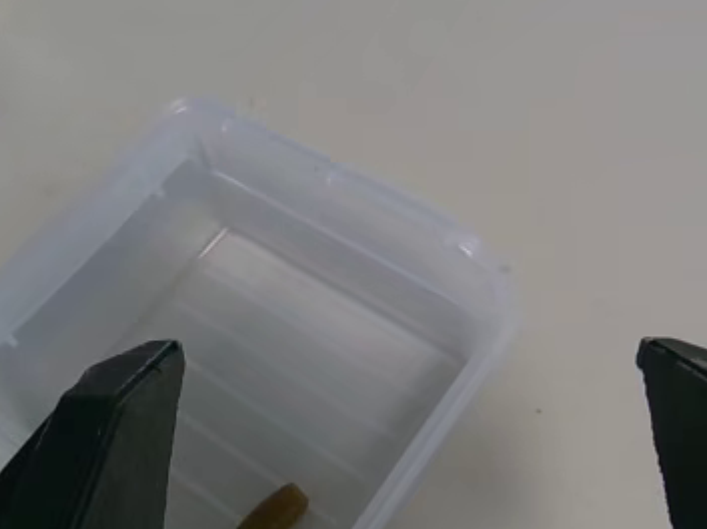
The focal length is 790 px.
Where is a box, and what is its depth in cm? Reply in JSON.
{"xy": [383, 293], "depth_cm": 24.3}
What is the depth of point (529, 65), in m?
0.29
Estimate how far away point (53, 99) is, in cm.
30.9
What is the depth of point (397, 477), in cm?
20.7
